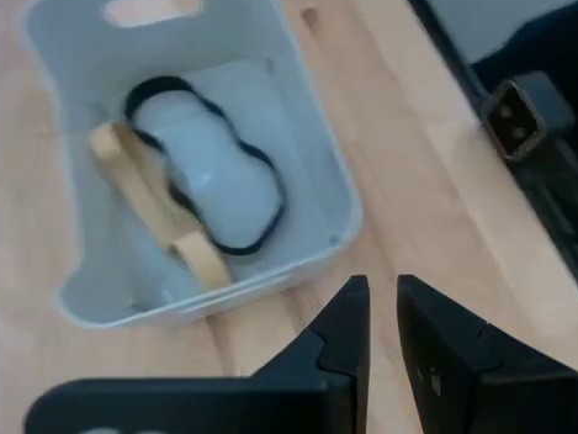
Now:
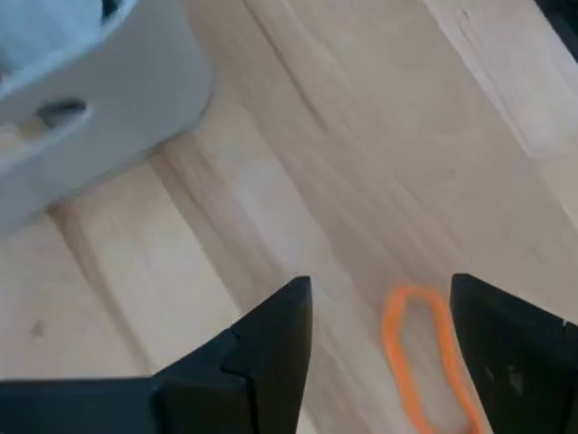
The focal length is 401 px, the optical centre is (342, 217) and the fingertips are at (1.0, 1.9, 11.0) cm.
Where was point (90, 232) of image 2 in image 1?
[232, 337]
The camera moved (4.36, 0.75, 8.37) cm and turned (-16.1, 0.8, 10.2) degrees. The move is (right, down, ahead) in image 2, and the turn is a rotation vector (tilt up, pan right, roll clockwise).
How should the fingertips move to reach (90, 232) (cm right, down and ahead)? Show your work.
In image 1: (232, 337)
Lens distortion: small
Corrected for the turn = (232, 337) rotated by (16.1, -0.8, -10.2) degrees = (244, 239)
Parallax in x = 244 - 90 = 154 px
Pixels from centre = 244 - 342 = -98 px
Depth = (focal length * move right - pixels from centre * move ahead) / parallax = (401 * 4.36 - (-98) * 8.37) / 154 = (1748.36 - (-820.26)) / 154 = 2568.62 / 154 = 16.7 cm
Right of the camera = (x - centre x) * depth / focal length = (90 - 342) * 16.7 / 401 = -10.5 cm
Down from the camera = (y - centre y) * depth / focal length = (232 - 217) * 16.7 / 401 = 0.6 cm
Offset = (right, down, depth) - fingertips = (-10.5, 0.6, 16.7) - (1.0, 1.9, 11.0) = (-11.5, -1.3, 5.7) cm
Between the fingers? no
